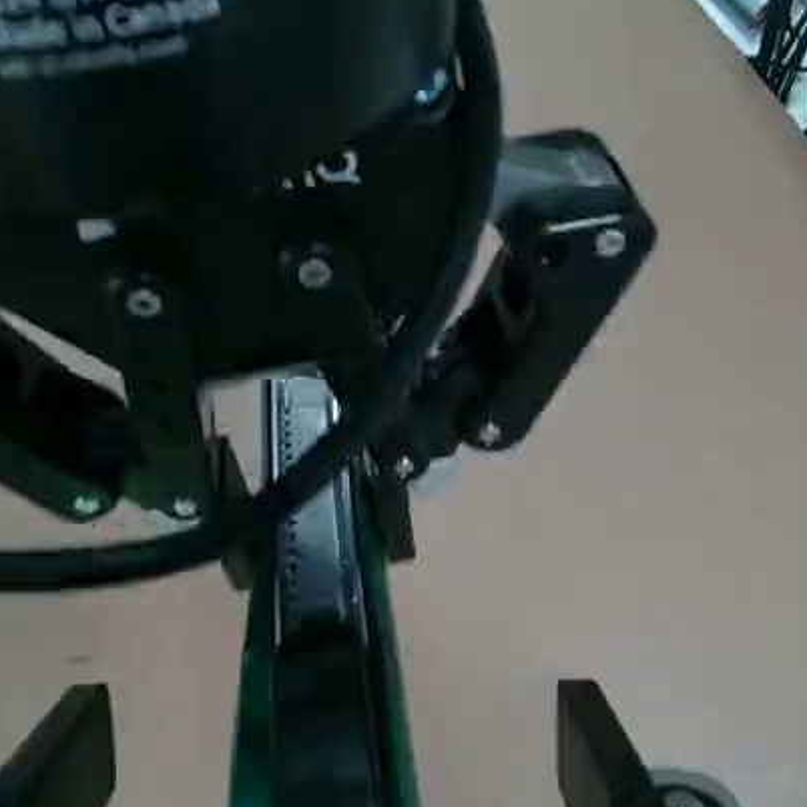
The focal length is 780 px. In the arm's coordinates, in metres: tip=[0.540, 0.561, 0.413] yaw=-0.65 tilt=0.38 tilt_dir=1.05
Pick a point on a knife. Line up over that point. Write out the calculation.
Knife: pixel (318, 693)
Where the gripper would land: (341, 687)
Gap right in the image ≈ -0.002 m
Gap up in the image ≈ 0.001 m
Image right, in the arm's axes = (cos(yaw), sin(yaw)) = (cos(-0.65), sin(-0.65)) = (0.796, -0.605)
Image up, in the arm's axes = (-sin(yaw), cos(yaw)) = (0.605, 0.796)
Move = gap right × image right + gap up × image up = -0.002 × (0.796, -0.605) + 0.001 × (0.605, 0.796) = (-0.001, 0.002) m
Goal = tip + move = (0.540, 0.561) + (-0.001, 0.002) = (0.539, 0.563) m
Length of the move = √((-0.001)² + 0.002²) = 0.002 m
Lined up already (within 0.02 m)? 0.002 < 0.02, so yes
